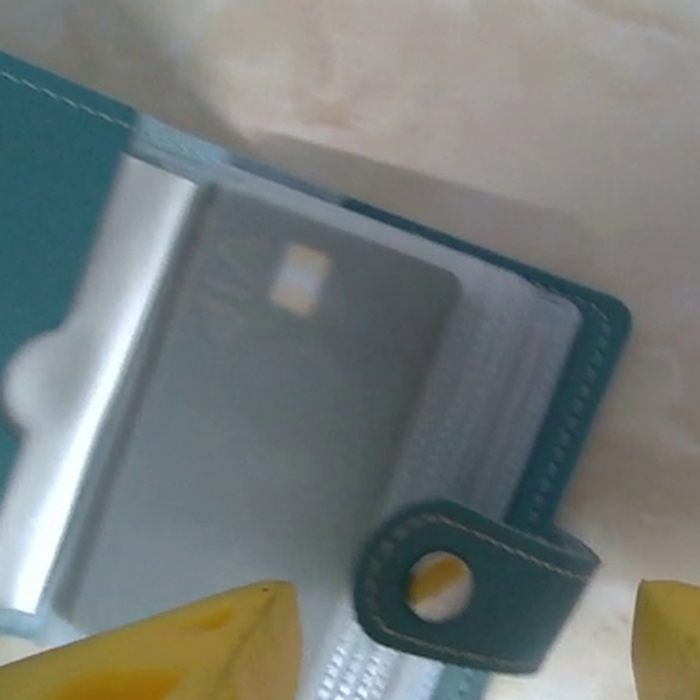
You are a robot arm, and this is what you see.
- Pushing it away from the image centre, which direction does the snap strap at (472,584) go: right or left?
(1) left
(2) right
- 2
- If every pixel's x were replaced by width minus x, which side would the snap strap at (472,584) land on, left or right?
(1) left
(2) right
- 1
